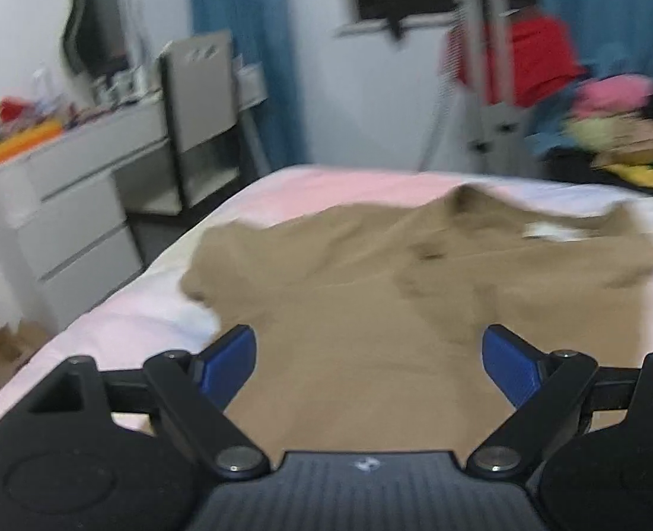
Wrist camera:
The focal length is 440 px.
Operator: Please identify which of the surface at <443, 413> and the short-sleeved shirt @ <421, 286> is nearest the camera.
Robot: The surface at <443, 413>
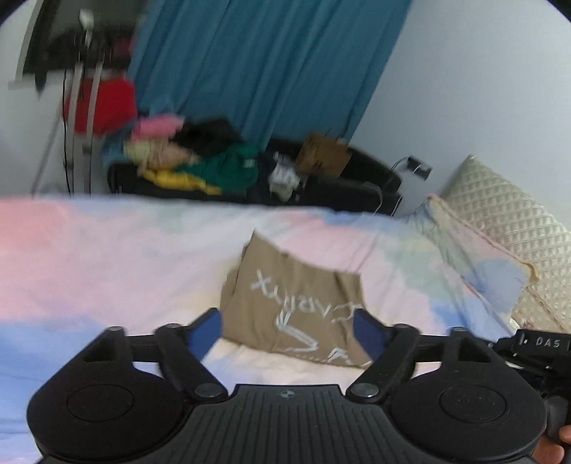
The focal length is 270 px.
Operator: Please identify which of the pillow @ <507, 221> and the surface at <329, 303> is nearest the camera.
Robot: The surface at <329, 303>
